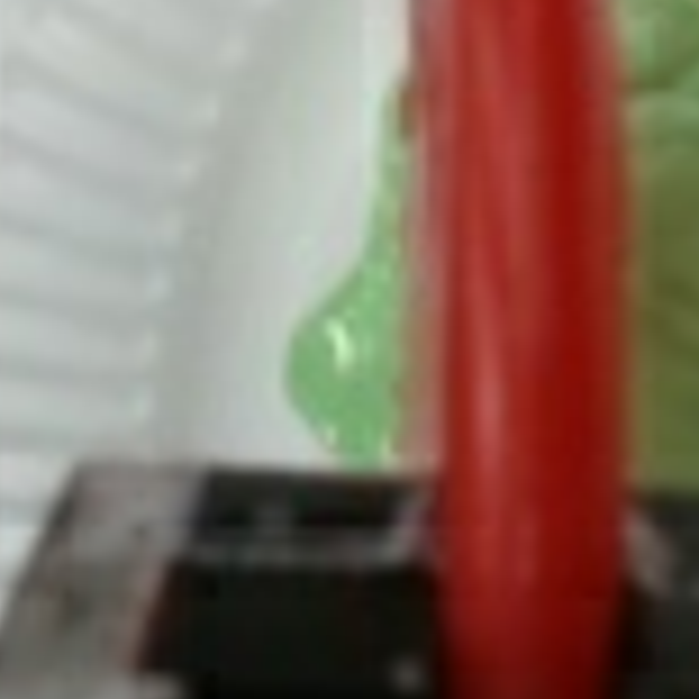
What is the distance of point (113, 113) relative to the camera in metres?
0.160

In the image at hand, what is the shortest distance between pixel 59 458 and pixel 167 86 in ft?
0.156

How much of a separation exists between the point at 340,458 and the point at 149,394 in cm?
4.1

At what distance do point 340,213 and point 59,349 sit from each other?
4.0cm

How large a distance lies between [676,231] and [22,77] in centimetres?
8.5

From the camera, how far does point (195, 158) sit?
15.9cm

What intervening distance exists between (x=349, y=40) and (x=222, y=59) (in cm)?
1.5

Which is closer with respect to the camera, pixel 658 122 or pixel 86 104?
pixel 658 122

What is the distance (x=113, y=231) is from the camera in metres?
0.164

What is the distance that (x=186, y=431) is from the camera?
0.551 ft

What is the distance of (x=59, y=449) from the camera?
17.1 centimetres

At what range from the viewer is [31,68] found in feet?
0.530

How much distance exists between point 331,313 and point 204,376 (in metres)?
0.037

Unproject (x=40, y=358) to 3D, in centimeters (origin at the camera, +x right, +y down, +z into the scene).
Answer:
(-3.7, 0.1, 17.0)

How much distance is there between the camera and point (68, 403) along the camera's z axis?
0.170 m

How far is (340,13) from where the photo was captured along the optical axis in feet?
0.485

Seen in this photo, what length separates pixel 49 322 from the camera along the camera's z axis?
0.169 m

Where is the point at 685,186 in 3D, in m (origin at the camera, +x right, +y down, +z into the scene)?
(0.027, -0.013, 0.111)

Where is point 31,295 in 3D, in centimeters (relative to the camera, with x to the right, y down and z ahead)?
(-3.8, -0.6, 16.9)

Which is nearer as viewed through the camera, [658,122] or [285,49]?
[658,122]
